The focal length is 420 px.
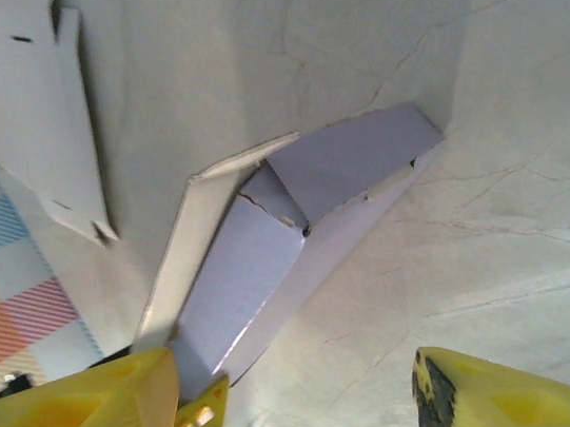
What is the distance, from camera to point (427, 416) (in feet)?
0.283

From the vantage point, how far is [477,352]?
10.47 inches

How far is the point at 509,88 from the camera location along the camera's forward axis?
0.202 meters

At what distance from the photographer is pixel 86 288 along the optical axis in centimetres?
63.6

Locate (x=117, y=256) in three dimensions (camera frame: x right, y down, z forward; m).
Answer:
(-0.215, 0.056, 0.531)

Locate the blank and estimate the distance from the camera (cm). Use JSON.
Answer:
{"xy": [28, 96], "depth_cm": 48.5}

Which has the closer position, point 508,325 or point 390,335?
point 508,325

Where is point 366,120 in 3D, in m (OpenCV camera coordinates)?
(0.038, -0.044, 0.194)

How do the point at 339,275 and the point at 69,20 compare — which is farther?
the point at 69,20

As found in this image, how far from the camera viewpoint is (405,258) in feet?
0.897

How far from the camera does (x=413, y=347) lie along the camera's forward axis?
0.970ft

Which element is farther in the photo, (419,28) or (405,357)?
(405,357)

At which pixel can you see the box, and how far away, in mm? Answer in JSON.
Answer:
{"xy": [260, 265], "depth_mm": 152}

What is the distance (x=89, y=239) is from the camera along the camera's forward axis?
56.4 centimetres

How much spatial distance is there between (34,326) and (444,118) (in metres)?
0.749

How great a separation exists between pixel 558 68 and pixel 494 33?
0.033 meters

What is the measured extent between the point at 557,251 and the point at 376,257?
0.354ft

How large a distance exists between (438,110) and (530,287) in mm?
112

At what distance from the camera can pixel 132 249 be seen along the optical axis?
1.633ft
